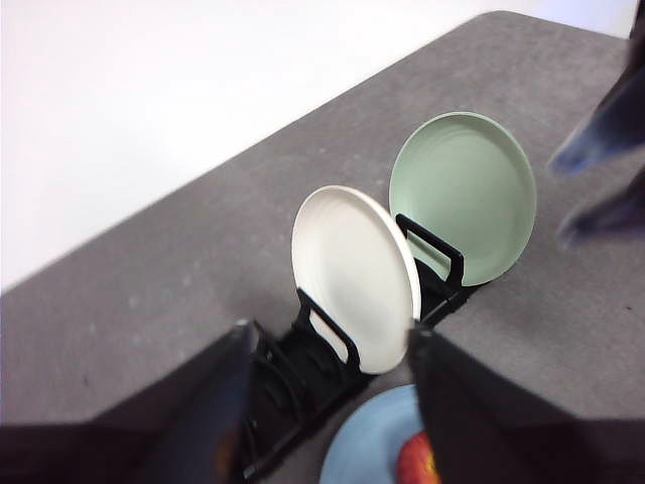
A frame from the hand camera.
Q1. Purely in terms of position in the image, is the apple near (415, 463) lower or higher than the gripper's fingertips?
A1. lower

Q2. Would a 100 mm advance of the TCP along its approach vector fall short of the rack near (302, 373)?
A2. yes

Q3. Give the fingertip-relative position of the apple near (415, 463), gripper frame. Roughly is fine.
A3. 17 mm to the right, then 2 mm down, then 44 mm back

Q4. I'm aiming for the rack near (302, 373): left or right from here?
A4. left

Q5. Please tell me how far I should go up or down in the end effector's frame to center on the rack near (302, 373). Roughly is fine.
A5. 253 mm down

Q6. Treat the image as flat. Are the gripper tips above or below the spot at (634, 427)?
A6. above

